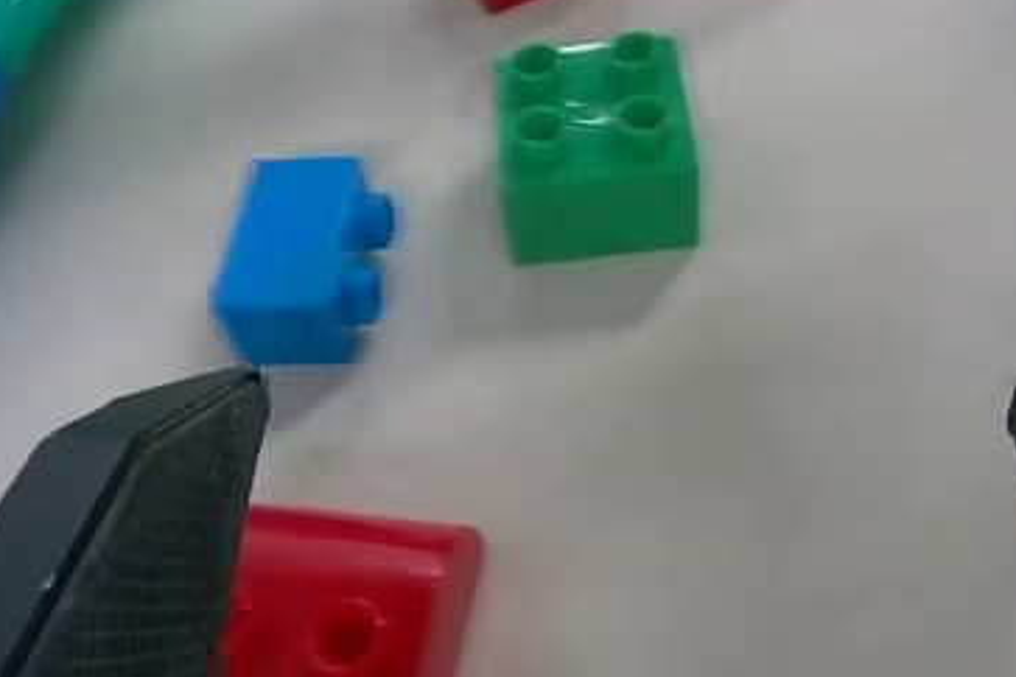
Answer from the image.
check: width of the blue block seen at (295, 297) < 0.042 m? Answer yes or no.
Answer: yes
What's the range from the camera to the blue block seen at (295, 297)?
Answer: Estimated at 0.168 m.
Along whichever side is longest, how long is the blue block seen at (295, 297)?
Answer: Maybe 0.035 m.
